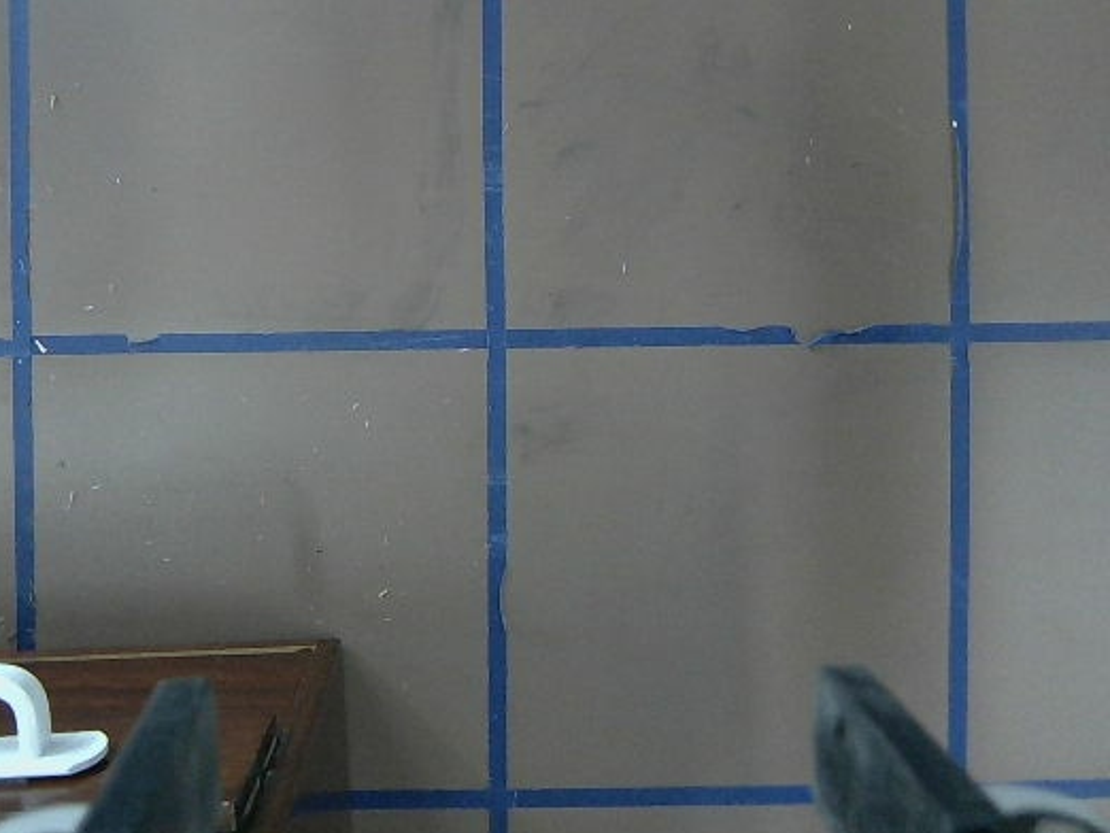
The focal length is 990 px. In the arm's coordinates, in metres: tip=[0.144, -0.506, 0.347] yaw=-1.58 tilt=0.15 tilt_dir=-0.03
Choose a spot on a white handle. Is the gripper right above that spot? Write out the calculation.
White handle: pixel (35, 753)
Where the gripper would land: (463, 485)
Gap right in the image ≈ -0.171 m
Gap up in the image ≈ -0.089 m
Image right, in the arm's axes = (cos(yaw), sin(yaw)) = (cos(-1.58), sin(-1.58)) = (-0.009, -1.000)
Image up, in the arm's axes = (-sin(yaw), cos(yaw)) = (1.000, -0.009)
Move = gap right * image right + gap up * image up = -0.171 * (-0.009, -1.000) + (-0.089) * (1.000, -0.009) = (-0.087, 0.172) m
New position = tip + move = (0.144, -0.506) + (-0.087, 0.172) = (0.057, -0.334) m
Distance to move = sqrt((-0.087)^2 + 0.172^2) = 0.193 m
Lined up (within 0.02 m)? 0.193 >= 0.02, so no
